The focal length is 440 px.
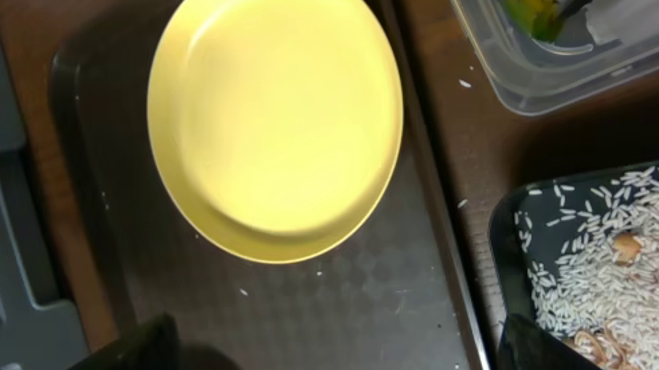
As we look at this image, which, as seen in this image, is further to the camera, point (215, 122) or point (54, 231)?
point (54, 231)

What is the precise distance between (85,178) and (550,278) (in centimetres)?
36.1

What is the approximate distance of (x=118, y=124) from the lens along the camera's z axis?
0.350 metres

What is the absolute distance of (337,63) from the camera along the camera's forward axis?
259 mm

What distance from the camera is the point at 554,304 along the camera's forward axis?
0.227 metres

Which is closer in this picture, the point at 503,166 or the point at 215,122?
the point at 503,166

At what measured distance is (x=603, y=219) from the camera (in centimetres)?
21.2

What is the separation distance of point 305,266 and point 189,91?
0.479ft

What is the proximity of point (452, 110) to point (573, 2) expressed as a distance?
3.08 inches

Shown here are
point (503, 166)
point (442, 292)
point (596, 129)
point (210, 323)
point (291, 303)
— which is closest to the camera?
point (596, 129)

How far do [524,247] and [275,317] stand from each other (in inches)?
6.80

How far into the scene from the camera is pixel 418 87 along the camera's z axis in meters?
0.246

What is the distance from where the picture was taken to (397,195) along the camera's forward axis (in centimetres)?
25.6

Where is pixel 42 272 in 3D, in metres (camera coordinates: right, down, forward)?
(-0.267, 0.082, 0.403)

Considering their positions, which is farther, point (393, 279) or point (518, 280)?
point (393, 279)

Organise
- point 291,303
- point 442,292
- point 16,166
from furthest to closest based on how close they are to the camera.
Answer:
point 16,166 → point 291,303 → point 442,292

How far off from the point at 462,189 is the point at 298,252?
0.358ft

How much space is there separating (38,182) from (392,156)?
1.161 feet

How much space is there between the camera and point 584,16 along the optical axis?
184mm

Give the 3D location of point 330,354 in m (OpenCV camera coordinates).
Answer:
(0.001, 0.115, 0.292)

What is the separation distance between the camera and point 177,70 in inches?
11.93

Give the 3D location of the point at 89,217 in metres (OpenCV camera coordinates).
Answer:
(-0.206, 0.028, 0.374)

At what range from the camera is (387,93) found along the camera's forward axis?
247mm
